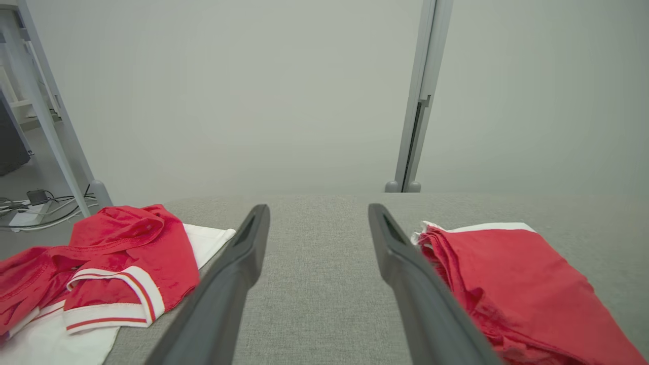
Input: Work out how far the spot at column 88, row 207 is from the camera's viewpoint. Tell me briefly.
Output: Somewhere near 99.0 centimetres.
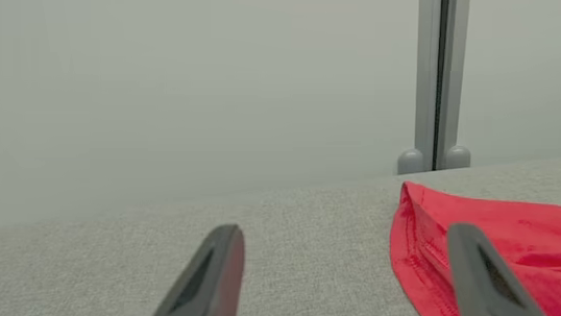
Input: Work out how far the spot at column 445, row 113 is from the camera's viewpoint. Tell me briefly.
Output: Somewhere near 74.1 centimetres.
